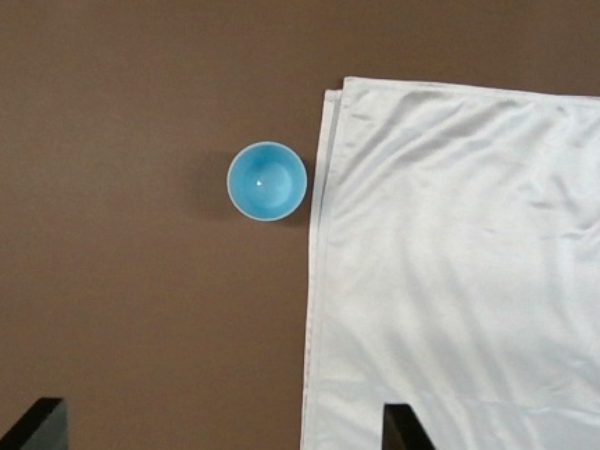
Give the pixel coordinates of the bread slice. I can't spot any bread slice.
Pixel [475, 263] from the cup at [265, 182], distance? 24.9 cm
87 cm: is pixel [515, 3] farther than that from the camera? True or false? false
